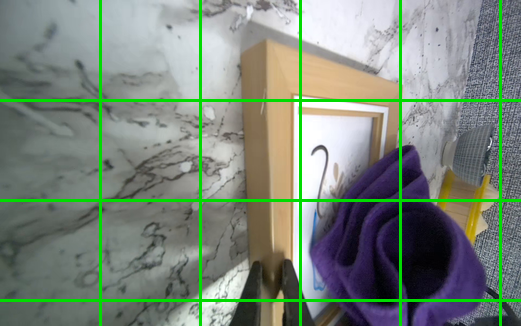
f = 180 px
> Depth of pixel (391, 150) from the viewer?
16.8 cm
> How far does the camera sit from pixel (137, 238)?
6.8 cm
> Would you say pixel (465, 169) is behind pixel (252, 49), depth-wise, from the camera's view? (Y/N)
Y
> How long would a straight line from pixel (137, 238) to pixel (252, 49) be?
8.2 cm
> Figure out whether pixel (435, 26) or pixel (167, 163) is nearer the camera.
Pixel (167, 163)
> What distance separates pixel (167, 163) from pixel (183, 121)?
1.6 cm
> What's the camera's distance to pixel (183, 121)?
7.1 cm
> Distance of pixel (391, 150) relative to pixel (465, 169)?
34.8 cm
